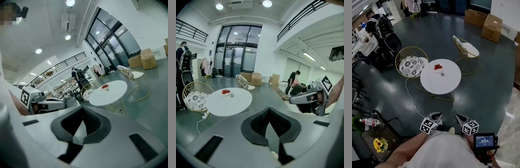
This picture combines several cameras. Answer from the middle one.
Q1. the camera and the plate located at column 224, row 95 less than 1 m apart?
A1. yes

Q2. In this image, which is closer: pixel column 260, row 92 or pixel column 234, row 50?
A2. pixel column 260, row 92

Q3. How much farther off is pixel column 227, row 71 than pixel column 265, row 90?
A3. 1.27 m

